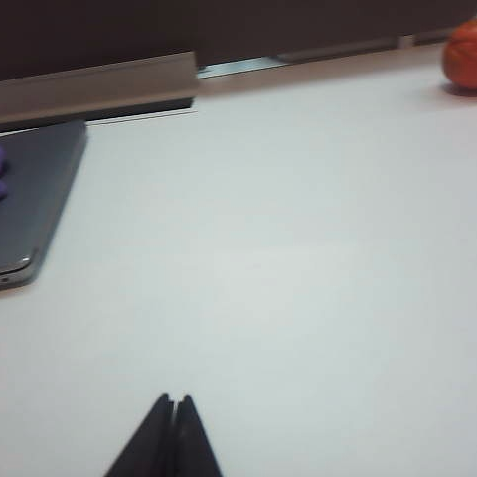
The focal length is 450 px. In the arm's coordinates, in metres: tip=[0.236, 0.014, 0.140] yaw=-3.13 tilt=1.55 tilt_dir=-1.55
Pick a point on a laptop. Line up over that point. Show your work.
Laptop: at (4, 229)
Going straight down, the gripper lands: below the picture
Error right in the picture ≈ -0.205 m
Error up in the picture ≈ 0.274 m
Picture right, in the arm's axes = (cos(yaw), sin(yaw)) = (cos(-3.13), sin(-3.13)) = (-1.000, -0.012)
Picture up, in the arm's axes = (-sin(yaw), cos(yaw)) = (0.012, -1.000)
Move = error right × picture right + error up × picture up = -0.205 × (-1.000, -0.012) + 0.274 × (0.012, -1.000) = (0.208, -0.272) m
Goal = tip + move = (0.236, 0.014) + (0.208, -0.272) = (0.444, -0.258) m
Distance to move = √(0.208² + (-0.272)²) = 0.342 m
Lined up to begin with (within 0.02 m)? 0.342 ≥ 0.02, so no
